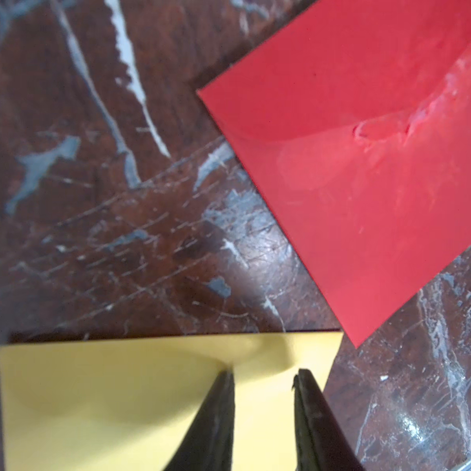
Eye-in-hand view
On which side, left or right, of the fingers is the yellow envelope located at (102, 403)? It's left for the yellow envelope located at (102, 403).
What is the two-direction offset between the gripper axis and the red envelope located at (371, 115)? The gripper should go 32 millimeters right and 82 millimeters up.
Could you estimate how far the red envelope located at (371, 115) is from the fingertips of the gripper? The gap is 91 millimeters.
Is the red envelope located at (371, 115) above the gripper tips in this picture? Yes.
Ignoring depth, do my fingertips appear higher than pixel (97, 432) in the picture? Yes.
